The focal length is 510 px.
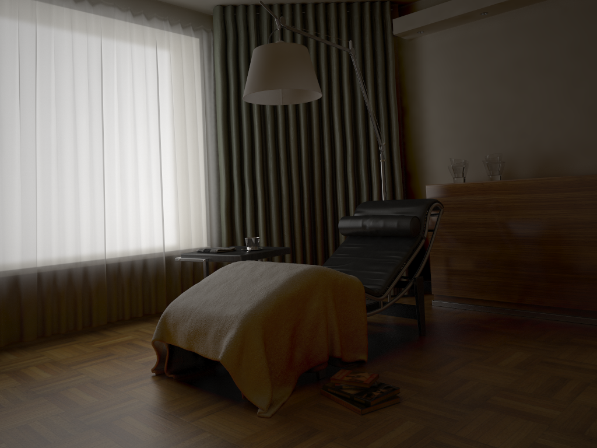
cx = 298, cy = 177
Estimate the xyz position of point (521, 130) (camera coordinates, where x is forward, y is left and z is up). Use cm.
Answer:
(380, -164, 35)

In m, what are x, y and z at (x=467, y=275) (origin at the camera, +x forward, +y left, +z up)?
(3.63, -1.19, -0.69)

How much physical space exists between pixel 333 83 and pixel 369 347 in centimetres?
229

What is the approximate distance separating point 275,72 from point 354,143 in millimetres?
1769

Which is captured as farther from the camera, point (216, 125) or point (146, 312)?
point (216, 125)

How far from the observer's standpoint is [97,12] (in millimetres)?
3657

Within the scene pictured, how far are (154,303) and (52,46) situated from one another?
1918mm

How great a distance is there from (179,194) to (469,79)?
2.47m

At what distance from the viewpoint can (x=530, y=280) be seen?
10.9 feet

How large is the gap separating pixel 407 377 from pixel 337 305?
45cm

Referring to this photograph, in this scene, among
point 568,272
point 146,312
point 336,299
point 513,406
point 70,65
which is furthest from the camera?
point 146,312

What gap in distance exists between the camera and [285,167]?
4244mm

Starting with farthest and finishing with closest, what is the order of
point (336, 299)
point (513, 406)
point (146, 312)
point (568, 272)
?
point (146, 312), point (568, 272), point (336, 299), point (513, 406)

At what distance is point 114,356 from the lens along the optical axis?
290 centimetres

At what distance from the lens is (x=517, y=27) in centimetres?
382

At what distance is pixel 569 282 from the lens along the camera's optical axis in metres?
3.16

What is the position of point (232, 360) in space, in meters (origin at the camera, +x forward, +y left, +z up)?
(2.04, 0.26, -0.73)

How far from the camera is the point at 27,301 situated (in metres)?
3.18

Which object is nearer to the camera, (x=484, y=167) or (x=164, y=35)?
(x=484, y=167)

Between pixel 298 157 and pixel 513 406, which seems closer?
pixel 513 406

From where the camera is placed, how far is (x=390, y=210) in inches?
133

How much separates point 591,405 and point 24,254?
3.09 m

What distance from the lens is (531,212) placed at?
10.9ft
